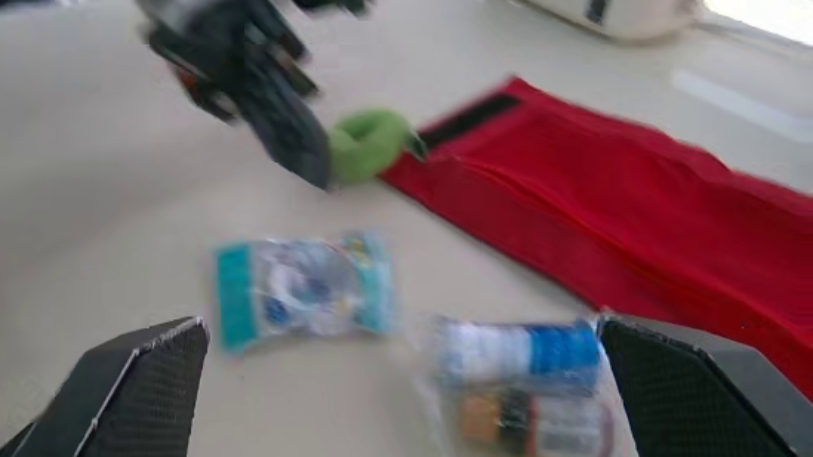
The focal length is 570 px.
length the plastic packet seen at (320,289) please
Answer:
3.7in
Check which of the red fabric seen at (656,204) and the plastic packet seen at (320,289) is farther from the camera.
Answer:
the red fabric
